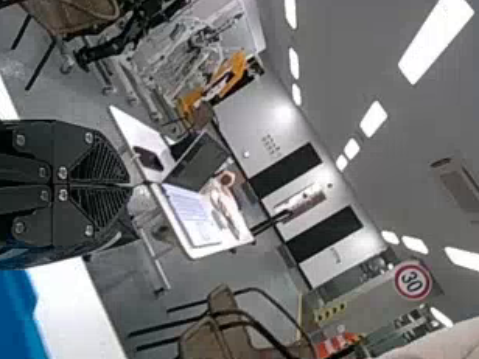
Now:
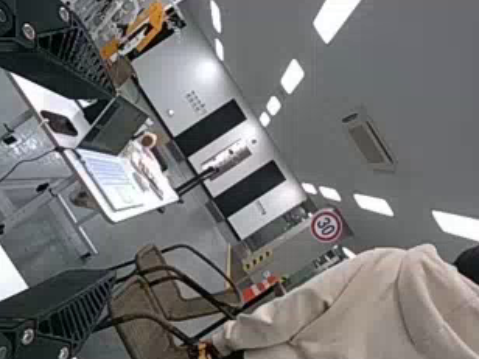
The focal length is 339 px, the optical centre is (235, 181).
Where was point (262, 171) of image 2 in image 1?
[337, 217]
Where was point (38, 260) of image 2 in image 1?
[116, 290]
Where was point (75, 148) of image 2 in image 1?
[161, 183]
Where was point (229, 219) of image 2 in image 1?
[301, 266]
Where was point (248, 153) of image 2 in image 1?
[322, 197]
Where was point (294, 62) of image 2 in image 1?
[376, 105]
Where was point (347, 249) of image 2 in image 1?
[436, 310]
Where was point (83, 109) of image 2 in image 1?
[170, 147]
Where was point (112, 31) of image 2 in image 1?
[198, 80]
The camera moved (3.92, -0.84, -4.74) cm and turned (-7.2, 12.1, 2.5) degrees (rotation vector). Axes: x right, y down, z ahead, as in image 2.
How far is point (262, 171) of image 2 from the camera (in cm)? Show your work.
Match in image 1: (337, 217)
Lens distortion: small
With the camera's turn undone = (337, 217) rotated by (7.2, -12.1, -2.5) degrees = (263, 171)
Shift in x = 263 - 262 = 1 px, too small to triangulate
Estimated depth: about 811.2 cm
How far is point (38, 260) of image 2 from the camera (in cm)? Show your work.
Match in image 1: (116, 290)
Lens distortion: small
With the camera's turn undone = (116, 290) rotated by (7.2, -12.1, -2.5) degrees = (38, 260)
Shift in x = 38 - 38 = 0 px, too small to triangulate
Estimated depth: about 173.8 cm
